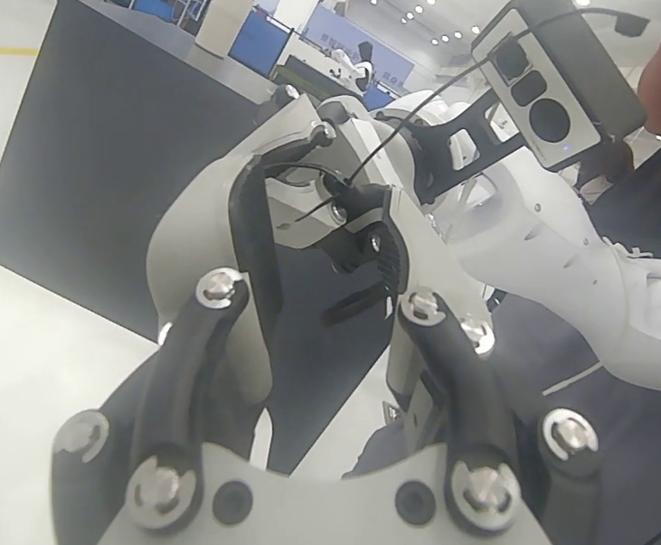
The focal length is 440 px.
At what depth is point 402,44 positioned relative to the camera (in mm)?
6211

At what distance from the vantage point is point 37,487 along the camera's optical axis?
0.334m

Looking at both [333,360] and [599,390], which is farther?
[333,360]

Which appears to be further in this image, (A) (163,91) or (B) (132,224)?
(B) (132,224)

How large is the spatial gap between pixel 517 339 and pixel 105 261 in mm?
683

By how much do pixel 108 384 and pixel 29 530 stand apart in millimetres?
142

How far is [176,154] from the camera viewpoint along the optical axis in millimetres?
673

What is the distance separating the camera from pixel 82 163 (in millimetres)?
679

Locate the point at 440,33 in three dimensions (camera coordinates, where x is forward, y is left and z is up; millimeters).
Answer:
(6071, -1685, 3598)

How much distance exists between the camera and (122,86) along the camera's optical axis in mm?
625

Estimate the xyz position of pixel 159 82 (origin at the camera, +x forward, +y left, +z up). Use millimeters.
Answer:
(624, 263, 288)

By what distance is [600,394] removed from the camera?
21.55 inches

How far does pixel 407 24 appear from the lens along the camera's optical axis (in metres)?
6.063

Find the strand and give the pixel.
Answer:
(363,169)

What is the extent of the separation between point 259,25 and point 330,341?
14.951 feet

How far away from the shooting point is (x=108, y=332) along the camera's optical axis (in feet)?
1.590

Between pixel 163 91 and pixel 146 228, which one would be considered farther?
pixel 146 228

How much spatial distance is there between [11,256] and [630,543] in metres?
0.992
